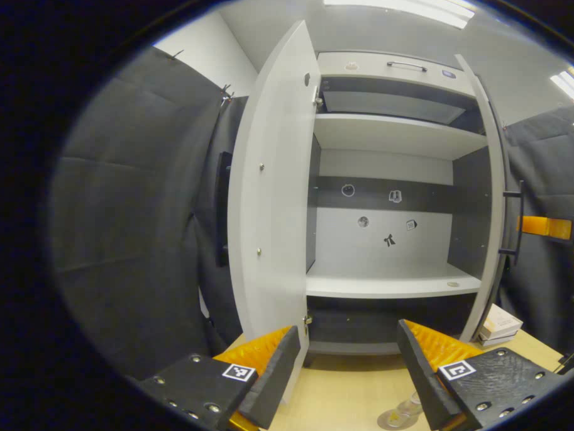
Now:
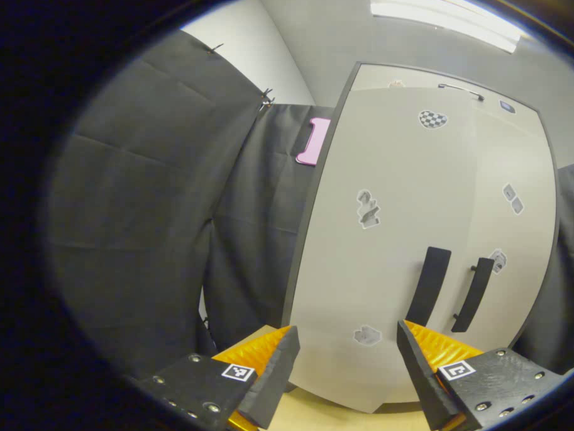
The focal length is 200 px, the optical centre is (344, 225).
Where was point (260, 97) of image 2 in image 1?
[220, 94]
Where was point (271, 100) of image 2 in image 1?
[230, 95]
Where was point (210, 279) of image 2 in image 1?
[205, 274]
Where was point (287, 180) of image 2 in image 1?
hidden
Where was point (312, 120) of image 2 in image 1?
hidden
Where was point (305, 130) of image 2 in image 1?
hidden
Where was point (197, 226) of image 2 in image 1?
[182, 222]
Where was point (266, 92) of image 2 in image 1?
[225, 88]
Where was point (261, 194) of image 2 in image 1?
hidden
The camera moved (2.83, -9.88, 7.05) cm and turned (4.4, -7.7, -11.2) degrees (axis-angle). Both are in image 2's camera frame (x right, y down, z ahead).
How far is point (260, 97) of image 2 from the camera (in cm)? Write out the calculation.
Same point in image 1: (220, 94)
Lens distortion: too large to triangulate
Depth by eye ≈ 93.7 cm
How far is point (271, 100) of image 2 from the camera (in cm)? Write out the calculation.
Same point in image 1: (230, 95)
Lens distortion: too large to triangulate
Depth by eye ≈ 101.6 cm
